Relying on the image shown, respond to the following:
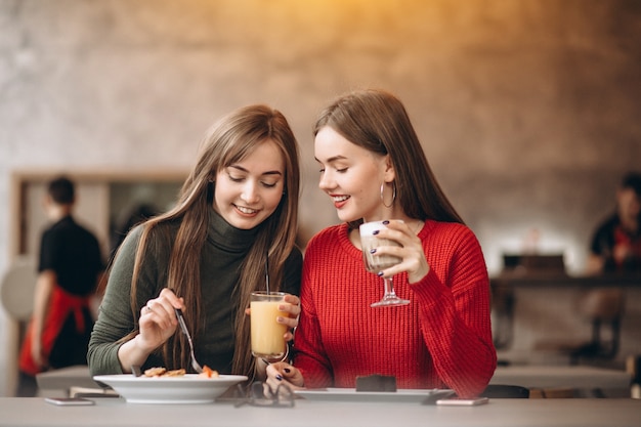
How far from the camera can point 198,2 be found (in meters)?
9.02

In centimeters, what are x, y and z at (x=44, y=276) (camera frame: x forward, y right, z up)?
(593, -174, -40)

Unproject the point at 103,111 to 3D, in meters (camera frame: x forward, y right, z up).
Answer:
(8.97, -2.06, 0.97)

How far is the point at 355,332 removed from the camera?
2.43m

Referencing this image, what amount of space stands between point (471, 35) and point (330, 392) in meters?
7.53

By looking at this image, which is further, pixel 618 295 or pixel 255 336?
pixel 618 295

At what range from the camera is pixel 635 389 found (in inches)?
254

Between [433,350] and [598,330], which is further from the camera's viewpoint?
[598,330]

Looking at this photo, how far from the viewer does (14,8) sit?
9.06 meters

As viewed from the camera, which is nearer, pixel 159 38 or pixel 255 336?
pixel 255 336

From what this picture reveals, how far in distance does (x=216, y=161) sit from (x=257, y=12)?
266 inches

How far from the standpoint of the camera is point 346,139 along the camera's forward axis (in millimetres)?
2379

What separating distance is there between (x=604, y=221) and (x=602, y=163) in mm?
589

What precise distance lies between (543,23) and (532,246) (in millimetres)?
2159

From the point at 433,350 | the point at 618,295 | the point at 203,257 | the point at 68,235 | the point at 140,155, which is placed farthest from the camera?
the point at 140,155

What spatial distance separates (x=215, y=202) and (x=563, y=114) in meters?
6.95

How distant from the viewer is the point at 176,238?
2.53 metres

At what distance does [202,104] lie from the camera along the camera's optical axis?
29.3ft

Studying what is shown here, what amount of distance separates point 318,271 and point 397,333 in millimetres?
292

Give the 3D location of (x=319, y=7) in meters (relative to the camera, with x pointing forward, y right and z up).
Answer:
(9.02, 0.00, 1.97)

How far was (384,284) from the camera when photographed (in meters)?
2.44

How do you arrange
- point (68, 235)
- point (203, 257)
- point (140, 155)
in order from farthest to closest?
1. point (140, 155)
2. point (68, 235)
3. point (203, 257)

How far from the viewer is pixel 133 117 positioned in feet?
29.3
